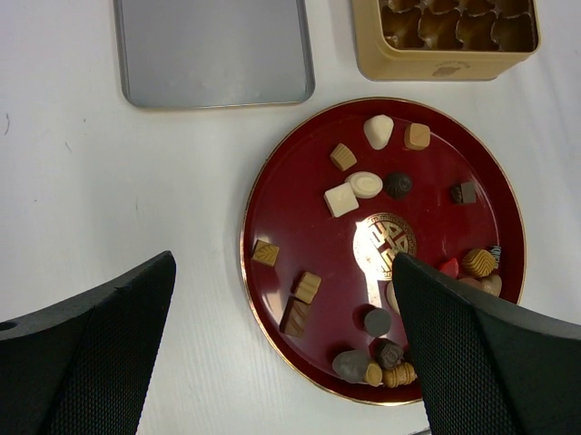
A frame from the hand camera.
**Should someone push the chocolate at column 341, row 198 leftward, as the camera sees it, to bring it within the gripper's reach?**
Yes

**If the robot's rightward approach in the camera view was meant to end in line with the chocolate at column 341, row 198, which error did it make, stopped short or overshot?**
Stopped short

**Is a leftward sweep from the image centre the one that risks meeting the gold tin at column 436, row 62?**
No

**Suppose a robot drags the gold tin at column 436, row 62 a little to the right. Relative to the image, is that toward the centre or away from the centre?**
Away from the centre

